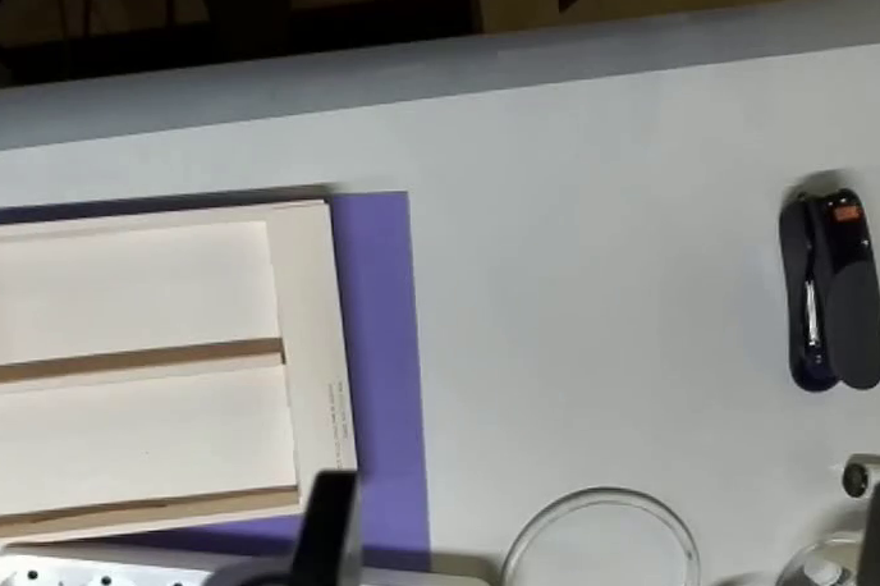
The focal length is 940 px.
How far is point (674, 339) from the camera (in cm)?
62.4
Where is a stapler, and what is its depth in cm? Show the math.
Location: (830, 279)
Edge pixels: (825, 196), (839, 380)
Size in pixels = √((839 - 825)² + (380 - 196)²) = 185 px
Physical size ≈ 11.5 cm
Distance from the camera = focal length × physical size / size in pixels = 940 × 11.5 / 185 = 58.4 cm
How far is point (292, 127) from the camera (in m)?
0.562
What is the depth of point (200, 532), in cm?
59.6
